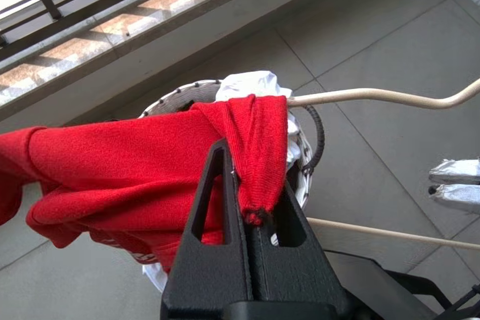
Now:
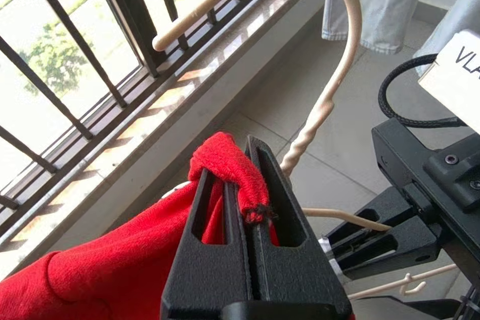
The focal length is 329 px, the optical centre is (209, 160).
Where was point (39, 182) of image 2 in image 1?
[36, 24]
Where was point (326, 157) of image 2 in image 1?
[347, 110]
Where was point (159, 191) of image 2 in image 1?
[164, 83]
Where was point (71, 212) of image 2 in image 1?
[64, 72]
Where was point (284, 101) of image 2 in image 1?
[325, 34]
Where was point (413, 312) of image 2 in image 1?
[389, 280]
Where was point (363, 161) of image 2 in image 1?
[383, 125]
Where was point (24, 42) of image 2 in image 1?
out of view
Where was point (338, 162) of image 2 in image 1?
[358, 118]
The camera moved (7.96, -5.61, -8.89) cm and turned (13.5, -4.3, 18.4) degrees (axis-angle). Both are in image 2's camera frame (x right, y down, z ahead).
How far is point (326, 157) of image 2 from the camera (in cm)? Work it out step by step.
Match in image 1: (347, 110)
Lens distortion: small
Corrected for the turn = (347, 110) rotated by (-13.5, 4.3, -18.4) degrees = (362, 141)
Parallax in x = 362 - 326 = 36 px
Pixels from centre = 362 - 209 = 153 px
Depth = (focal length · move right - pixels from centre · move ahead) / parallax = (329 · 7.96 - 153 · (-8.89)) / 36 = (2618.84 - (-1360.17)) / 36 = 3979.01 / 36 = 110.5 cm
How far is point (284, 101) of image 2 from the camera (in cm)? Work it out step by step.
Match in image 1: (325, 34)
Lens distortion: small
Corrected for the turn = (325, 34) rotated by (-13.5, 4.3, -18.4) degrees = (312, 82)
Parallax in x = 312 - 284 = 28 px
Pixels from centre = 312 - 209 = 103 px
Depth = (focal length · move right - pixels from centre · move ahead) / parallax = (329 · 7.96 - 103 · (-8.89)) / 28 = (2618.84 - (-915.67)) / 28 = 3534.51 / 28 = 126.2 cm
